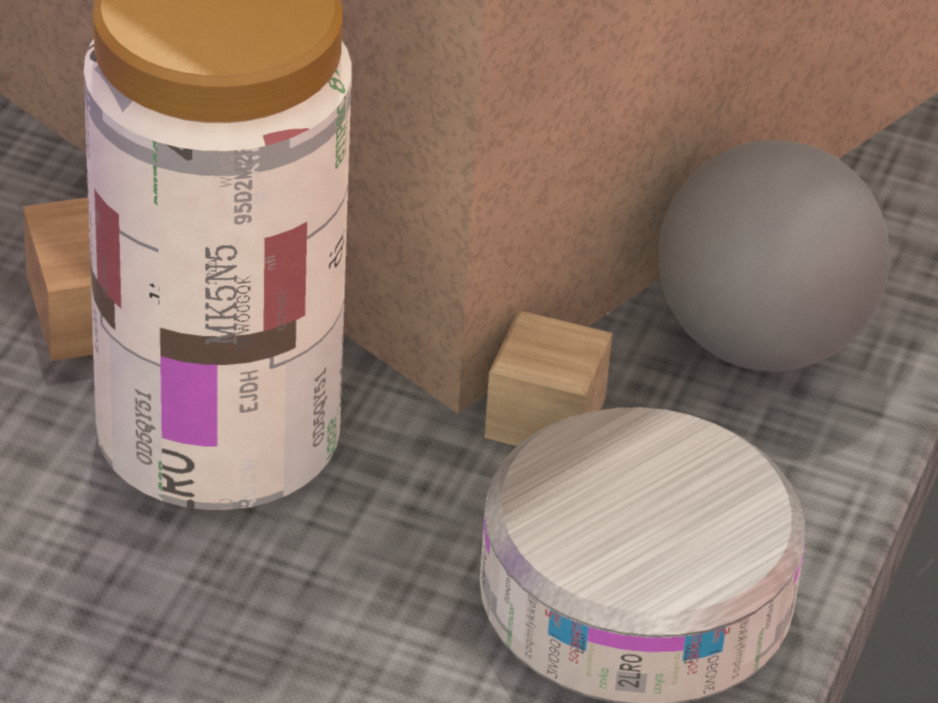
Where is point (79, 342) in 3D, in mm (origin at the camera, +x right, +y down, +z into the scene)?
(-112, -3, 971)

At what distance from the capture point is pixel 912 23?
1.051 m

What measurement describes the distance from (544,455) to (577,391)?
1.45 inches

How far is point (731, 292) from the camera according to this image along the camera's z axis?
3.096 feet

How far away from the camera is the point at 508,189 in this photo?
3.027 feet

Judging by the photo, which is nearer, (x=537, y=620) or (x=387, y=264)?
(x=537, y=620)

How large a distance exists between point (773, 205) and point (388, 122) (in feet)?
0.364

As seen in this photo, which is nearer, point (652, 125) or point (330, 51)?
point (330, 51)

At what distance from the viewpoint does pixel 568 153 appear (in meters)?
0.936

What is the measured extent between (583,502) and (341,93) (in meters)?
0.127

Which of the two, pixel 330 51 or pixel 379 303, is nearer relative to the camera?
pixel 330 51

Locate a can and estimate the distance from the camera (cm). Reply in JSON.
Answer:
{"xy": [641, 556], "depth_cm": 87.6}

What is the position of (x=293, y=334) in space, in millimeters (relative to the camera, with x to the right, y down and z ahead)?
(-46, -4, 889)

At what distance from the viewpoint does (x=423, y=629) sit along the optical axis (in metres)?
0.901

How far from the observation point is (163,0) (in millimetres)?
850

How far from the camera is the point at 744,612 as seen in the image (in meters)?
0.868

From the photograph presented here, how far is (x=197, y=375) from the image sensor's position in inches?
35.00

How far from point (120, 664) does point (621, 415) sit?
0.151 m

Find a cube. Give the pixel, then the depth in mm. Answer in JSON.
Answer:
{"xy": [545, 376], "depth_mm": 937}
